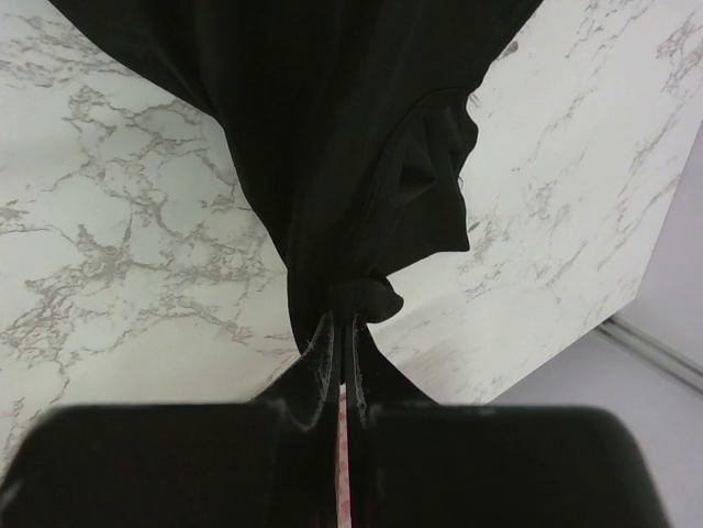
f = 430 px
> What's the depth to pixel (631, 425) (mm)? Number only.
555
> pixel (657, 208) further than 750 mm from cam
(Y/N)
N
> How far would I have to move to get from pixel (42, 150) to pixel (201, 336) in a straight line (mm)? Number only.
127
> Depth estimate for pixel (70, 238), please. Use mm. Number only.
192
> Let me know the depth of pixel (201, 41). Use mm. Number only.
169
> Checking: how far is pixel (42, 150) from my camera right now (mm)? Number only.
171
